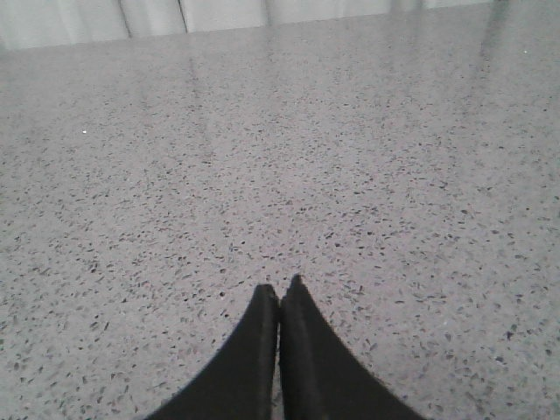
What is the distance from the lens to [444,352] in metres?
0.151

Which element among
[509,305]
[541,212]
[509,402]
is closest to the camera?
[509,402]

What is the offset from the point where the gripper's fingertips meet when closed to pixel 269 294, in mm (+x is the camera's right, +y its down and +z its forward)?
(-2, -8, -12)

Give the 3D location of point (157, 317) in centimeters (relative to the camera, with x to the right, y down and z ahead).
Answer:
(-5.0, 5.0, 17.4)

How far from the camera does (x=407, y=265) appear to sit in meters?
0.185

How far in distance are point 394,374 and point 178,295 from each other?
0.299ft

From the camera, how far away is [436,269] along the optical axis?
0.597 feet

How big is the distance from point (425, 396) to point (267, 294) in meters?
0.072

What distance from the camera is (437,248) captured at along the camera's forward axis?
0.192 meters

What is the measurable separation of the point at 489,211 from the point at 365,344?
0.101 m

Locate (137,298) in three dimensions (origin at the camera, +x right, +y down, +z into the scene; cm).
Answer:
(-6.0, 4.5, 18.3)

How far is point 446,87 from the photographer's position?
1.124 ft

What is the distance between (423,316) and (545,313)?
0.044m

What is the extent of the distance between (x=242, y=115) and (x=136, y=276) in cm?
17.0

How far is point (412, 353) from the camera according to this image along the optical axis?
0.496ft

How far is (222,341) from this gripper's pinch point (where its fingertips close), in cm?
5.5

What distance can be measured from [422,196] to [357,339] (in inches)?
3.79

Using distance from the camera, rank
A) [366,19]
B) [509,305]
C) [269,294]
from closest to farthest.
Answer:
[269,294] < [509,305] < [366,19]

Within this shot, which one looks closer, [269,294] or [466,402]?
[269,294]

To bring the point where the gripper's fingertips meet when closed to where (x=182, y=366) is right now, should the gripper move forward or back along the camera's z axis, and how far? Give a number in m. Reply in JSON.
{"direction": "forward", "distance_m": 0.038}

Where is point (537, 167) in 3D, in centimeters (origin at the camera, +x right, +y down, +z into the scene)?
(14.1, -1.4, 23.9)

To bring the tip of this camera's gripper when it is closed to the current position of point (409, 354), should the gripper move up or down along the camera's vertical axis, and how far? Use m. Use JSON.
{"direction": "down", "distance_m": 0.023}

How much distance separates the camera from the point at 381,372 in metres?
0.146

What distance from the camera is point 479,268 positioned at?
7.12 inches

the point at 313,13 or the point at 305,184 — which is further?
the point at 313,13

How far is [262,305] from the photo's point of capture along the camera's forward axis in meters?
0.098

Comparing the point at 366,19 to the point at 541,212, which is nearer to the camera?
the point at 541,212
